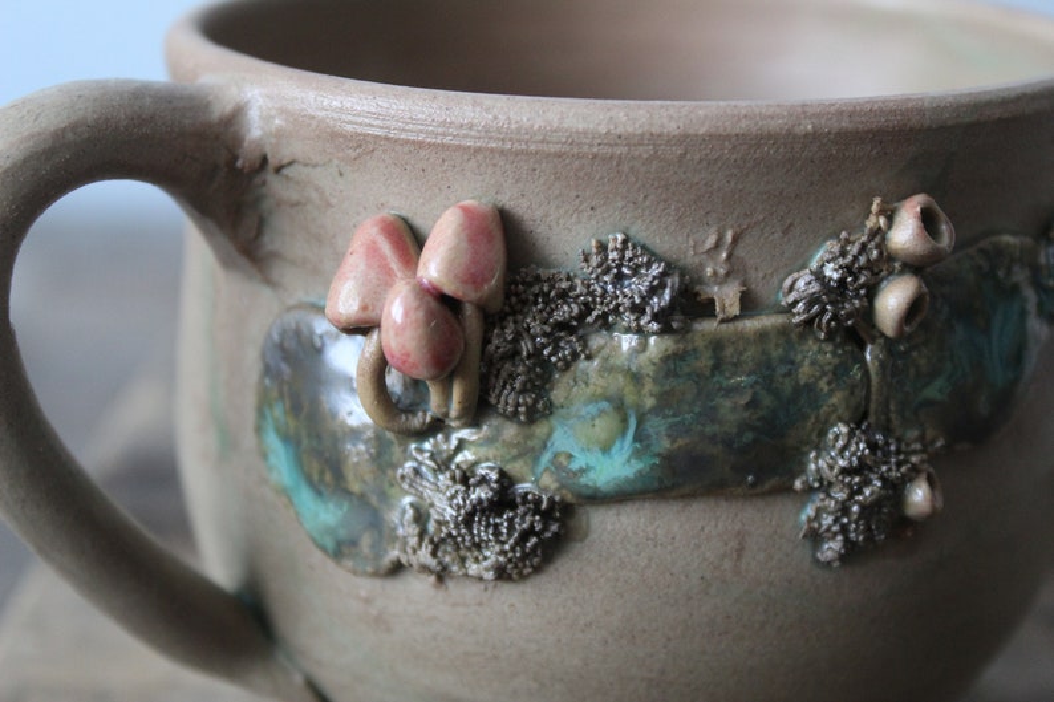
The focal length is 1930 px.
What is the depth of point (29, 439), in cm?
21.0
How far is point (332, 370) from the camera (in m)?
0.213
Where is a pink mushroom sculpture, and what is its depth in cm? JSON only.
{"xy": [421, 309], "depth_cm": 19.4}
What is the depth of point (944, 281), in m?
0.210
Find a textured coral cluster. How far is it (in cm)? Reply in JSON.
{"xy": [571, 316], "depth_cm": 20.0}
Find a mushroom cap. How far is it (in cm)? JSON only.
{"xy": [371, 272], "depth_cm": 19.9}
